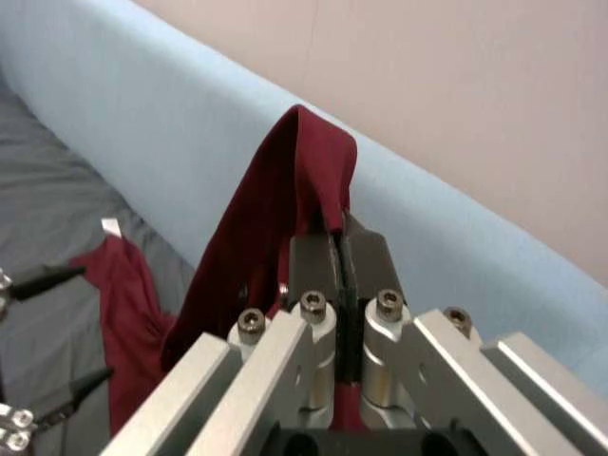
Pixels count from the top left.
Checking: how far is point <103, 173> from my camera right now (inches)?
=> Looks like 38.2 in.
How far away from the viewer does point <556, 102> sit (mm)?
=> That's 463 mm.
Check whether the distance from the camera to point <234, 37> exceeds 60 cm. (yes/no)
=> Yes.
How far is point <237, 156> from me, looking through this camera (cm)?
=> Point <237, 156> sits about 67.2 cm away.
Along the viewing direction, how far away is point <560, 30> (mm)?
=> It's roughly 441 mm from the lens.
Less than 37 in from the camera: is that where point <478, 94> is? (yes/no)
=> Yes.
